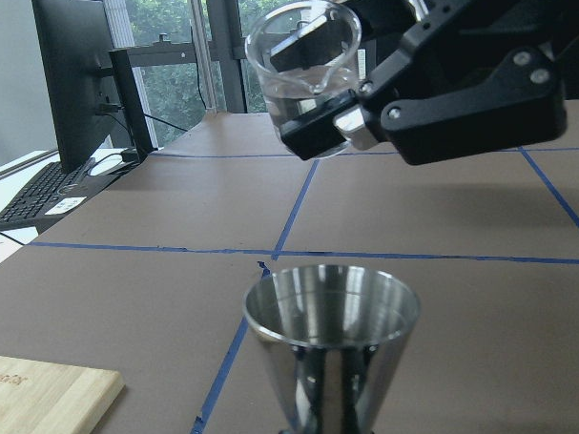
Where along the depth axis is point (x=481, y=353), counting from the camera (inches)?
Estimated at 15.9 inches.

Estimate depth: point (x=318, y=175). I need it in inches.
Maybe 33.2 inches.

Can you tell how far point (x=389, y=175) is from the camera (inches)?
Somewhere near 31.7 inches.

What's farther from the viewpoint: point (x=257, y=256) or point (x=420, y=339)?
The more distant is point (x=257, y=256).

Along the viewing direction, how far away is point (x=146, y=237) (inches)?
Approximately 26.4 inches.

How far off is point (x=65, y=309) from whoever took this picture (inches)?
Roughly 20.7 inches.

